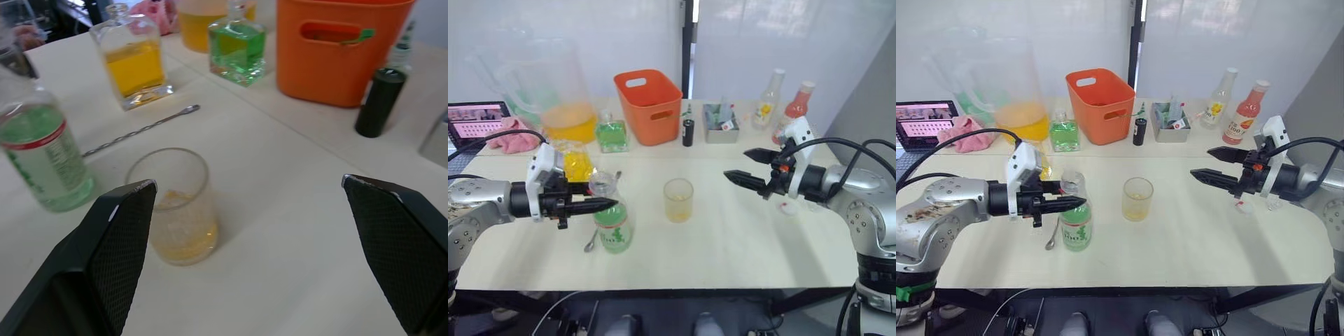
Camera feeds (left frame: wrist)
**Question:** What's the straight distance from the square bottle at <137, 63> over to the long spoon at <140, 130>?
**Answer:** About 10.3 cm

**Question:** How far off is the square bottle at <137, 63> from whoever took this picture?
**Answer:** About 41.9 cm

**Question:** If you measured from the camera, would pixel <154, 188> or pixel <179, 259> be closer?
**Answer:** Pixel <154, 188>

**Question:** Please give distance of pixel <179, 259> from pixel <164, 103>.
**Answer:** About 28.3 cm

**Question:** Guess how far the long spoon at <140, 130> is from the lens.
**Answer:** About 41.1 cm

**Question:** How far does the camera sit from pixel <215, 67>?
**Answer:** About 50.8 cm

